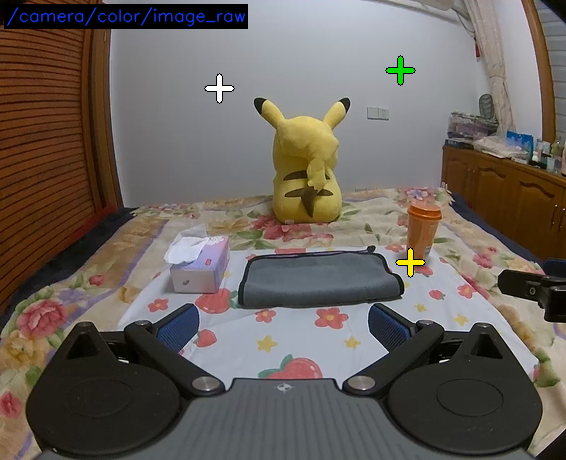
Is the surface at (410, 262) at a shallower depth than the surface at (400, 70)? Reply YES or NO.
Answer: YES
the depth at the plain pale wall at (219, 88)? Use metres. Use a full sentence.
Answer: The estimated depth of the plain pale wall at (219, 88) from the camera is 1.52 m.
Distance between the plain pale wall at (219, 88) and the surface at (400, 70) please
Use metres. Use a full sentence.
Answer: The Euclidean distance from the plain pale wall at (219, 88) to the surface at (400, 70) measures 1.32 m.
